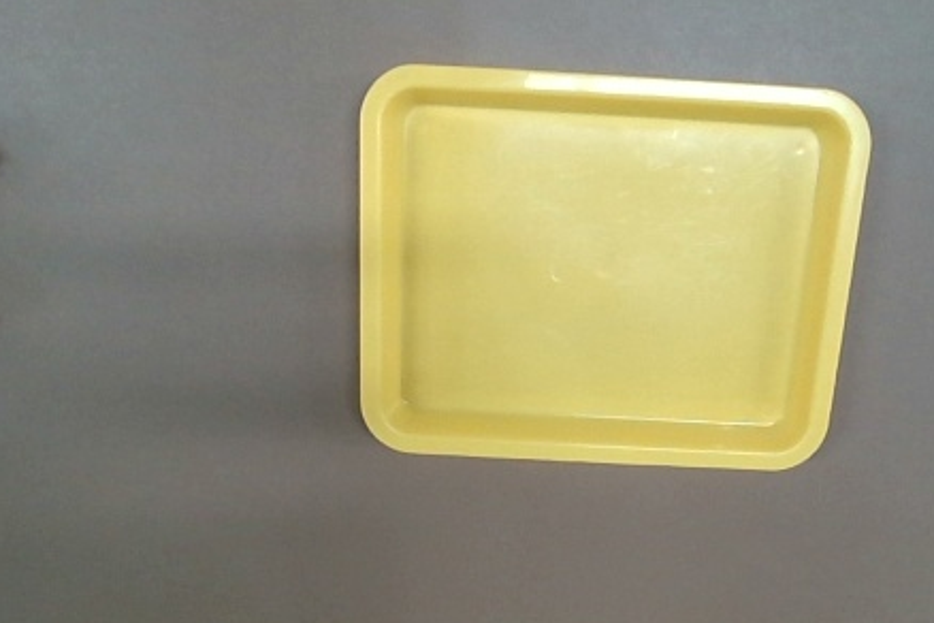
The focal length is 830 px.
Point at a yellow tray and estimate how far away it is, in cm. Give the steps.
Location: (606, 259)
Edges: (360, 256), (850, 280)
Span in the image = √((850 - 360)² + (280 - 256)²) = 491 px
Actual span ≈ 33.6 cm
Distance = focal length × actual span / span in the image = 830 × 33.6 / 491 = 56.8 cm
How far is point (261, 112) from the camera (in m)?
0.557
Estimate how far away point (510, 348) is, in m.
0.600
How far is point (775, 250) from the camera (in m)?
0.581
